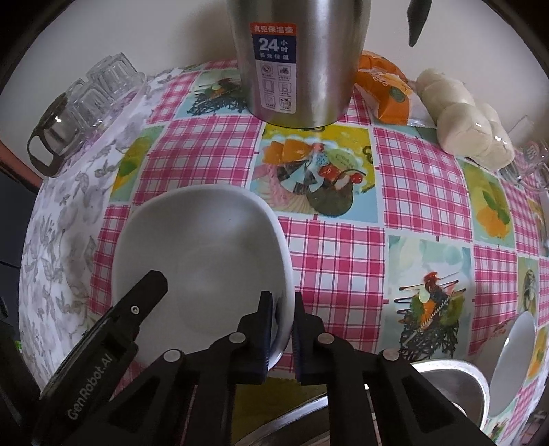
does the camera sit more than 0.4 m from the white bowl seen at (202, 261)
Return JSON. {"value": false}
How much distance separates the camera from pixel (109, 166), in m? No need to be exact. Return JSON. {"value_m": 0.20}
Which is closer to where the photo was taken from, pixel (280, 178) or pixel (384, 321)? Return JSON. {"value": "pixel (384, 321)"}
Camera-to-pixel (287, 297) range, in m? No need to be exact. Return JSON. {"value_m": 0.10}
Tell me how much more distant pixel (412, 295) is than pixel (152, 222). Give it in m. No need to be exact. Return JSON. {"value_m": 0.03}
